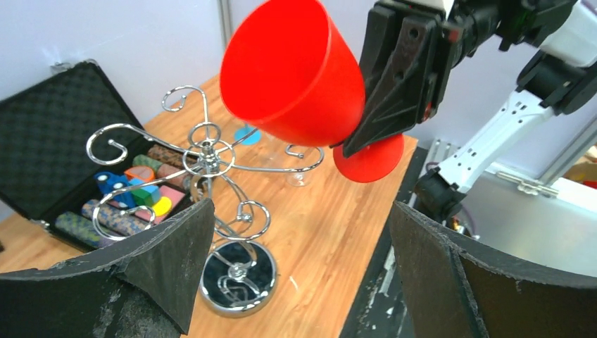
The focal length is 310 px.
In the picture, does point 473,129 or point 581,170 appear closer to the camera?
point 473,129

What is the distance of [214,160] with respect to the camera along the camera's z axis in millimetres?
338

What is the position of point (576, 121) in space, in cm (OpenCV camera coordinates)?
(61.5, -11.4, 68.0)

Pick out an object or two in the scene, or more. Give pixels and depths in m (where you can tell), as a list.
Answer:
- rack [237,276]: 0.551 m
- glass [293,73]

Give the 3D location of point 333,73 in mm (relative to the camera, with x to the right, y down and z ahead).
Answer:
(16, -53, 164)

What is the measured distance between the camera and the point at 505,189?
77.3cm

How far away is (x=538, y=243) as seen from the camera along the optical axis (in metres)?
0.667

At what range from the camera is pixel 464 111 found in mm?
800

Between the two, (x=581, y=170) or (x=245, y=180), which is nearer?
(x=245, y=180)

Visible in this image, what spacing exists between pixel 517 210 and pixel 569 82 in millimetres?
377

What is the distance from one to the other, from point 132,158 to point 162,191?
0.407 feet

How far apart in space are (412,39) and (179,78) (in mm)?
845

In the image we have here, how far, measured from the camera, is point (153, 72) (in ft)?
2.714

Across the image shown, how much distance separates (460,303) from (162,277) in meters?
0.088

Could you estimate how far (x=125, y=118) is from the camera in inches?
28.56

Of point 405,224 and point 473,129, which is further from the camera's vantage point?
point 473,129

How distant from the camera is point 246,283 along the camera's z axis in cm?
54.9

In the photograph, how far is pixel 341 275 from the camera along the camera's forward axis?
59.0 centimetres
